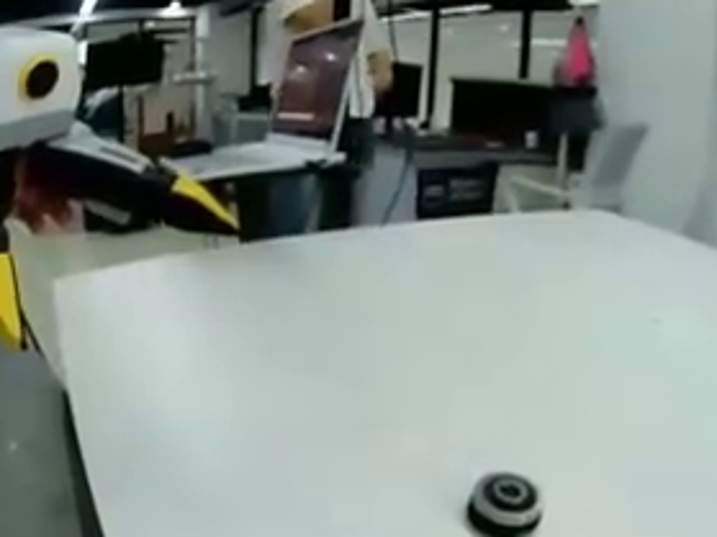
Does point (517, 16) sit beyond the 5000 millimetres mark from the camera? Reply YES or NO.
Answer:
NO
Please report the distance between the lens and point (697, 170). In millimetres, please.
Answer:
I'd estimate 1907 millimetres.
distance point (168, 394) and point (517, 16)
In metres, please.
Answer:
The distance is about 3.553 metres.
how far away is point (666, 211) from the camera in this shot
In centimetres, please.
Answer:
200.5 centimetres or so.
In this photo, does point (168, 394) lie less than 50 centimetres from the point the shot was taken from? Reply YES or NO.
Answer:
YES
